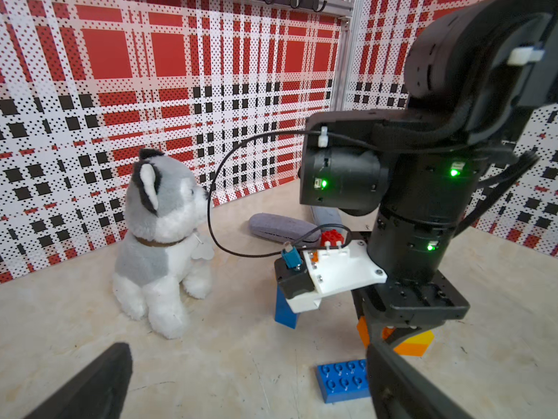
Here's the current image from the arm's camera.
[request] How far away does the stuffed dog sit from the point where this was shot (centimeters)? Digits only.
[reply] 33.6
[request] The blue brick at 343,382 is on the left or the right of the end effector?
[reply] right
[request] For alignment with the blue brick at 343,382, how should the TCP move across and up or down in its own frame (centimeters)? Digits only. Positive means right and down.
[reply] (11.2, 20.3)
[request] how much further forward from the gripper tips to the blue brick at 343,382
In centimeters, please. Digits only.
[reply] 10.9
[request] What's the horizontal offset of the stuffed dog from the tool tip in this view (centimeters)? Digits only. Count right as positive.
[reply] -11.3
